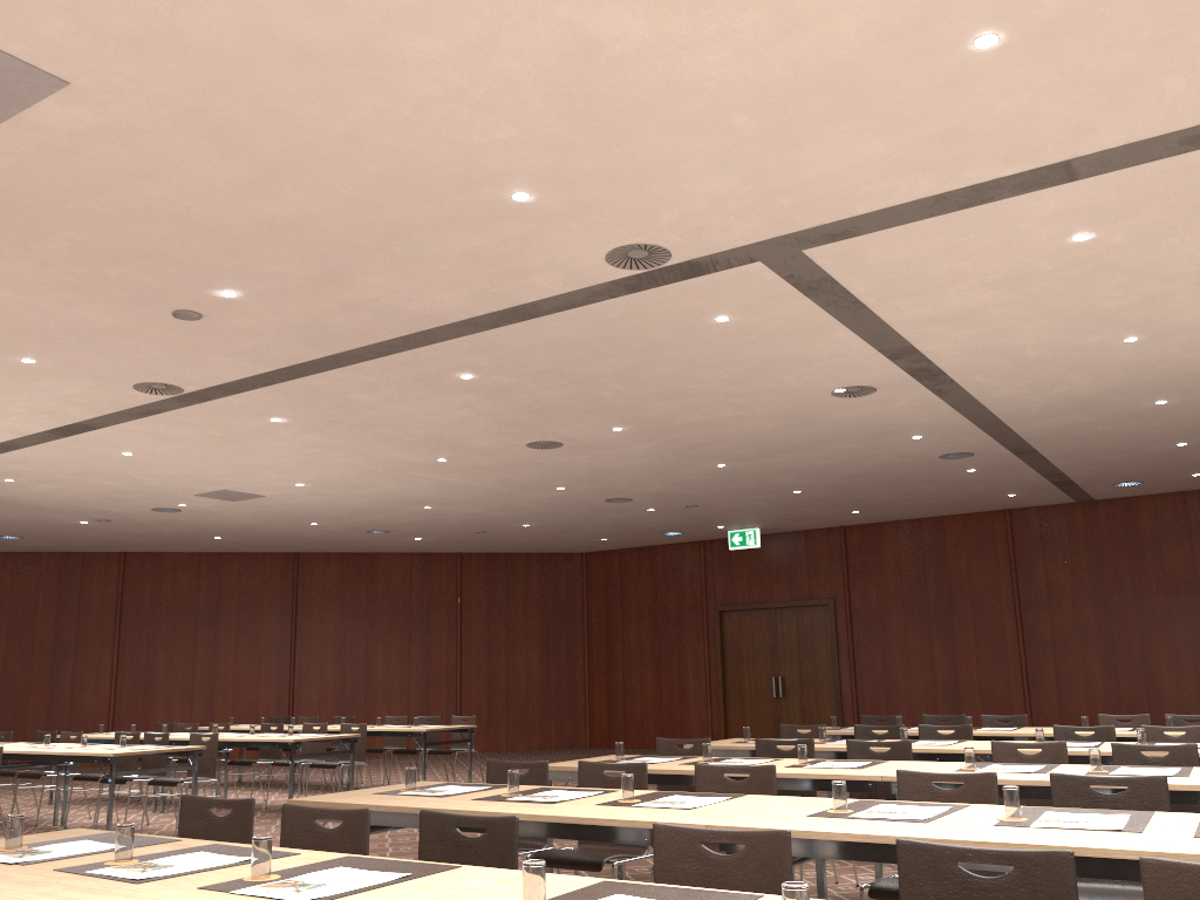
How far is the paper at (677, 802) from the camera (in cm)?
449.7
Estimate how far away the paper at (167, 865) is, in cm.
319.4
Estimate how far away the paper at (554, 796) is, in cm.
485.1
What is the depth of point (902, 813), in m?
4.00
